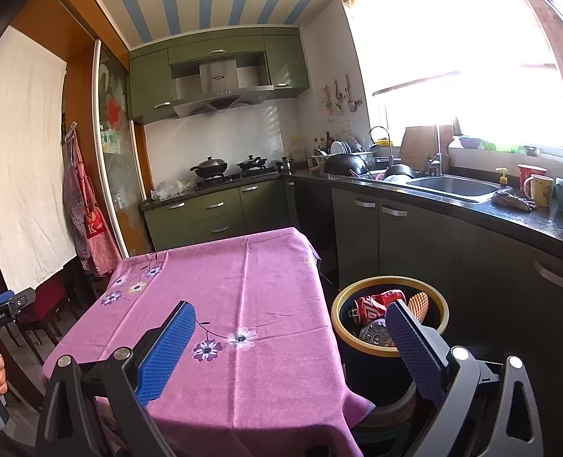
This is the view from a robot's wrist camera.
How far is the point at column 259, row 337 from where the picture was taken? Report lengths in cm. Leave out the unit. 33.0
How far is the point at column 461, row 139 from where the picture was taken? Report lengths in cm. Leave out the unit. 86.9
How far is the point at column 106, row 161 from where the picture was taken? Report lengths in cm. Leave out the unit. 122.7
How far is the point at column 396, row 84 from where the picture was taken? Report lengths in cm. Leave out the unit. 122.5
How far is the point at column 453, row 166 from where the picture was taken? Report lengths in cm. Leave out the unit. 94.8
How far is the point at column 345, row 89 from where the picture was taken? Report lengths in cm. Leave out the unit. 167.3
